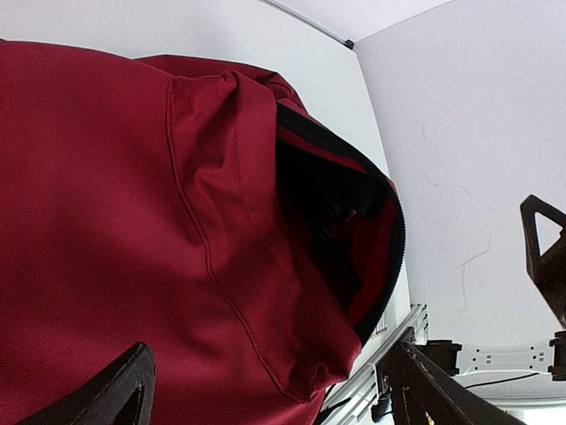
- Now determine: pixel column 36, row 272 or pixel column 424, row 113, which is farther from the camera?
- Pixel column 424, row 113
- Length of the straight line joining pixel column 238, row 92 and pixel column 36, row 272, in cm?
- Approximately 13.7 cm
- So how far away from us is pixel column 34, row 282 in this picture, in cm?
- Approximately 8.8 cm
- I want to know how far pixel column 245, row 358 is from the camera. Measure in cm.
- Approximately 15.6 cm
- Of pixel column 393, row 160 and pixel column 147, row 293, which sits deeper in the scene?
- Pixel column 393, row 160
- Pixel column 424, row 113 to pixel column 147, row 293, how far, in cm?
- Approximately 73.6 cm
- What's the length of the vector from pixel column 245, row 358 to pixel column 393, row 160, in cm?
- Approximately 69.3 cm
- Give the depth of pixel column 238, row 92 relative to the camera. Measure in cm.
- Approximately 16.3 cm
